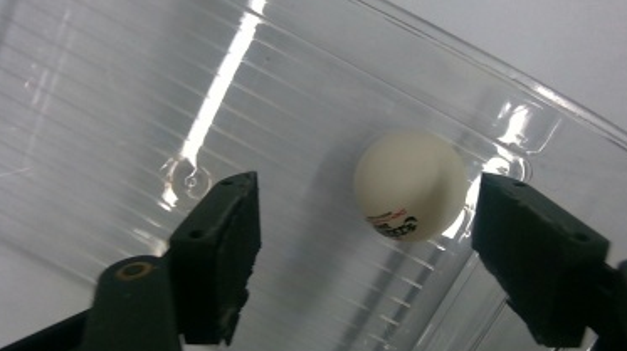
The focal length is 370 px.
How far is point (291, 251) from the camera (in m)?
0.167
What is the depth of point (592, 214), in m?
0.157
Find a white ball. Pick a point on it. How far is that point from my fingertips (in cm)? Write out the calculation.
Where the fingertips would meet: pixel (367, 199), depth ≈ 11.4 cm
White ball: pixel (409, 178), depth ≈ 9.6 cm
Ahead = object depth - fingertip depth = 9.6 - 11.4 = -1.8 cm
Right of the fingertips ≈ 1.0 cm
Down from the fingertips ≈ -0.6 cm
Distance = √(ahead² + right² + down²) = √((-1.8)² + 1.0² + (-0.6)²) = 2.1 cm
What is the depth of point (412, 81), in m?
0.153
